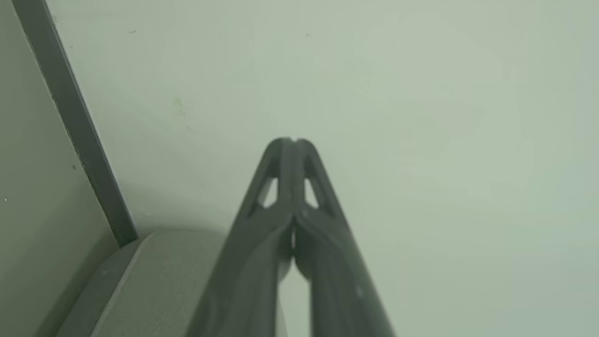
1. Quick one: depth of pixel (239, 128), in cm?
67.2
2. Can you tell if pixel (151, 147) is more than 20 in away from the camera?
yep
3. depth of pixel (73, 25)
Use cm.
59.5
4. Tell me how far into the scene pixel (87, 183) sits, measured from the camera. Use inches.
29.8
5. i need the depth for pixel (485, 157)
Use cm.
65.2
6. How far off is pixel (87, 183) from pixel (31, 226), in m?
0.146
